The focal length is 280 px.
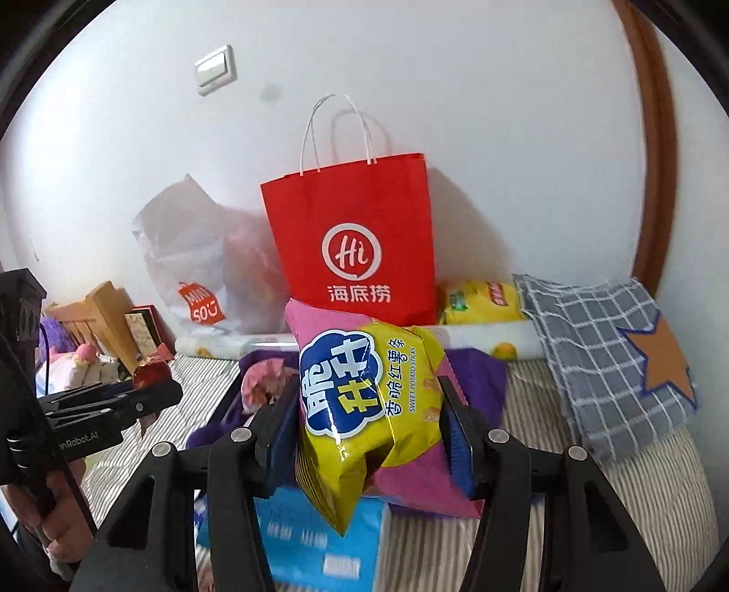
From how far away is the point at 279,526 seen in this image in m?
0.16

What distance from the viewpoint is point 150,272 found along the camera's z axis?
0.39 metres

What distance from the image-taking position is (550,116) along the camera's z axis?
11.70 inches

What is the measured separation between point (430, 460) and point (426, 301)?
327 millimetres

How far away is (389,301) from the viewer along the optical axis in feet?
1.34

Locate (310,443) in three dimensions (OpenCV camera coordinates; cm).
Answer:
(-2.0, 4.4, 8.3)

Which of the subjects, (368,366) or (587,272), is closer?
(368,366)

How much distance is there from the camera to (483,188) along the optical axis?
1.298 ft

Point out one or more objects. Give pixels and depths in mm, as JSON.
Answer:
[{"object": "yellow crisp bag", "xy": [483, 301], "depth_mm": 424}]

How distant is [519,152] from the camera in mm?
348

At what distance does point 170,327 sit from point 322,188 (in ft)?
2.34

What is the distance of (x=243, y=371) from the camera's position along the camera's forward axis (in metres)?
0.37

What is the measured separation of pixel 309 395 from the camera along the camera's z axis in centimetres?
8.9

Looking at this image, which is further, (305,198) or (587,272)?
(587,272)

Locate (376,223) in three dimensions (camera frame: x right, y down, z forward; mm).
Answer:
(8, -110, 348)

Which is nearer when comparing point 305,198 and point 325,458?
point 325,458

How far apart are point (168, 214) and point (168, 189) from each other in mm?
41

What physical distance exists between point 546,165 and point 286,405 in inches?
19.25
